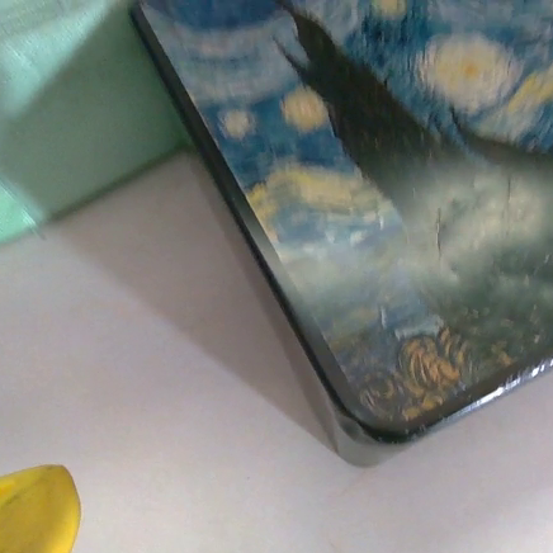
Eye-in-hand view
Am I to the right of the pouch located at (x=12, y=141), meaning I should slide left?

Yes

How far ahead of the fingertips, along the approach axis, is the pouch located at (x=12, y=141)?

About 4.7 in

Find the gripper-frame vertical offset from the pointing axis to the pouch located at (x=12, y=141).

Up: 1.8 in

